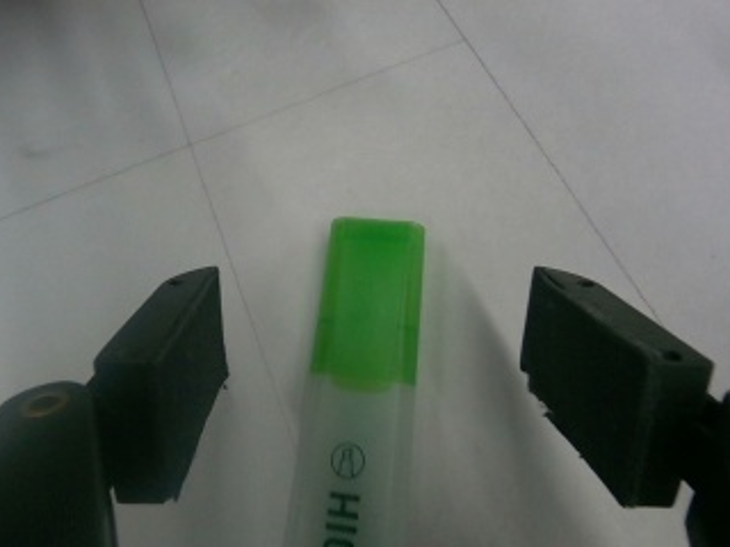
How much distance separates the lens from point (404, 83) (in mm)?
152

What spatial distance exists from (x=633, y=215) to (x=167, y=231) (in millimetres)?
125

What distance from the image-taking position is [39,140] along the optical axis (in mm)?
148

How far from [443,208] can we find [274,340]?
0.057 metres

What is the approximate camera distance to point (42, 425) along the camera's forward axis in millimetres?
57

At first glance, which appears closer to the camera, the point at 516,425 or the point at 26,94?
the point at 516,425

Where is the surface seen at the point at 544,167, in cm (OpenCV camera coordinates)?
(4.9, -2.9, 14.0)

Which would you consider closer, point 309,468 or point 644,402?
point 644,402

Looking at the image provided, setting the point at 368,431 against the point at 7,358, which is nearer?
the point at 368,431

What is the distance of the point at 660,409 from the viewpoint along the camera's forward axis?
67 mm

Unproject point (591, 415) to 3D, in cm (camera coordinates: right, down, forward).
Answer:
(3.5, 2.2, 7.8)

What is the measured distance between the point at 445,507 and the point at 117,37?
0.573ft

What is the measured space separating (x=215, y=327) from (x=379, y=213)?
0.203 feet

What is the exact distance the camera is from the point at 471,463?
4.42 inches

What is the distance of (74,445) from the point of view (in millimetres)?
54

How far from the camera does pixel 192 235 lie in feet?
0.442

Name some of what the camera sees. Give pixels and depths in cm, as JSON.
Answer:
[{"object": "highlighter", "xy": [366, 377], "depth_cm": 10.6}]

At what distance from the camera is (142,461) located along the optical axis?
0.213 ft
